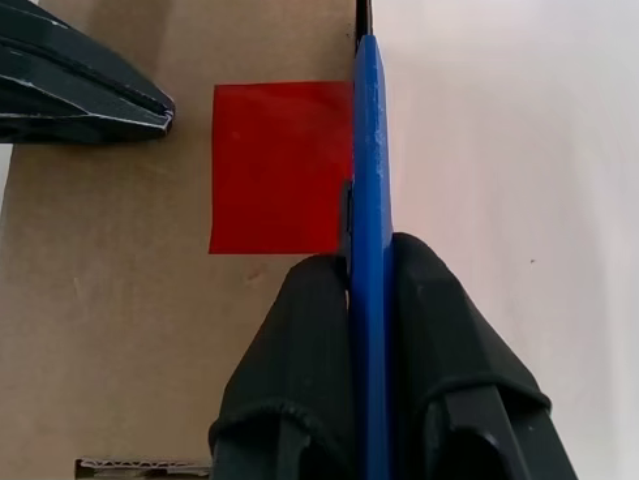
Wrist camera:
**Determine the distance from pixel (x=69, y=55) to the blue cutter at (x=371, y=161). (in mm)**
72mm

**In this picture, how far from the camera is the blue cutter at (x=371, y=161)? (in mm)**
90mm

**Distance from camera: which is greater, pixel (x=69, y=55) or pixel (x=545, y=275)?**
pixel (x=545, y=275)

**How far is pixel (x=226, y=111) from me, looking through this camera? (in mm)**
128mm

